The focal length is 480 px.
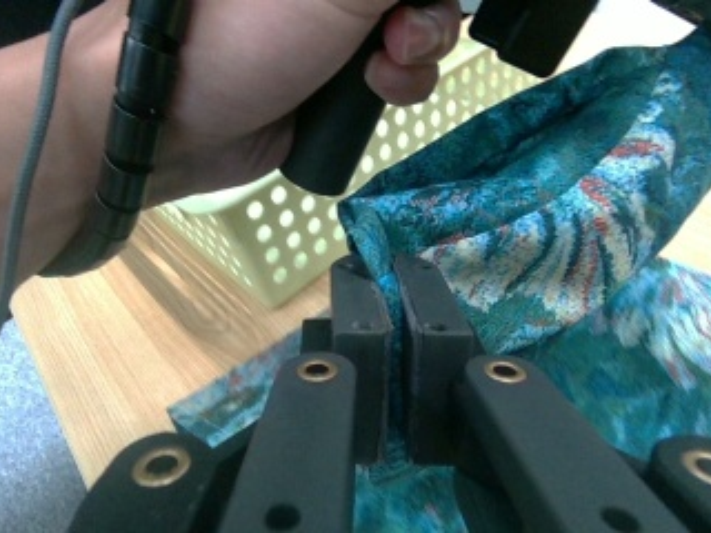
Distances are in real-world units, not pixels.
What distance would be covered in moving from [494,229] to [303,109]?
0.064 meters

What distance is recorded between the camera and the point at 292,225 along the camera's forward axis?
10.11 inches

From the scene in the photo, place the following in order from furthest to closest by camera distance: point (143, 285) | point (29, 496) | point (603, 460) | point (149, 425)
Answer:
1. point (29, 496)
2. point (143, 285)
3. point (149, 425)
4. point (603, 460)

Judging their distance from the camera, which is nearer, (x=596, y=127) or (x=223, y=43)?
(x=223, y=43)

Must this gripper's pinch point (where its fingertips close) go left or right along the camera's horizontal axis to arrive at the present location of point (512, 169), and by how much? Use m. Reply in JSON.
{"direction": "right", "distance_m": 0.037}

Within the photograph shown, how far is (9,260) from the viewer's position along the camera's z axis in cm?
10.4

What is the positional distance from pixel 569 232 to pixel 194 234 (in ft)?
0.787

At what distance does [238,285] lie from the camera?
0.301 m

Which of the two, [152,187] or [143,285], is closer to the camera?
[152,187]

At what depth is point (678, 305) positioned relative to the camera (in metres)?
0.211

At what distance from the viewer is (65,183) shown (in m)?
0.108

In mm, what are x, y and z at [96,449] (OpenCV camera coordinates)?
(-129, 91, 234)

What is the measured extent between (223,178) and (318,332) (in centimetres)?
6.6

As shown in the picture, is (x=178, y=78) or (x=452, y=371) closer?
(x=452, y=371)

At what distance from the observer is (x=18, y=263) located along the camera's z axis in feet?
0.359

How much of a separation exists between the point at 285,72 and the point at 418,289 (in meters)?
0.056

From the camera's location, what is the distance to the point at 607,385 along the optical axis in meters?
0.196

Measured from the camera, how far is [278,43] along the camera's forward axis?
0.100 meters

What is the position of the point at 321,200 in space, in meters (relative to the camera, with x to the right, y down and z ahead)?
(-0.019, -0.036, 0.263)

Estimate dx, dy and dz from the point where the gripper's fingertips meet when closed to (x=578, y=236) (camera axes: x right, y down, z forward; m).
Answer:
(0.051, -0.016, 0.011)

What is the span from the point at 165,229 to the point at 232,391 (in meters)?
0.181

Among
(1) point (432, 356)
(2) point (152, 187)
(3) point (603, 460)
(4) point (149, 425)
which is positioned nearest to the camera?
(3) point (603, 460)

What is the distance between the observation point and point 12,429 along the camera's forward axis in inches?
40.98

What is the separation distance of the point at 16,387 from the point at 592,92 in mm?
1376

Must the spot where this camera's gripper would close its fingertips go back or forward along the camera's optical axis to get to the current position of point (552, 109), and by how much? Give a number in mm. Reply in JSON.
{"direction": "forward", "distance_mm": 26}

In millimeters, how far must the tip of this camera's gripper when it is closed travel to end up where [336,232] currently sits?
175

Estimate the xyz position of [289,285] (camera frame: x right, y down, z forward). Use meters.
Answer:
(-0.038, 0.011, 0.276)
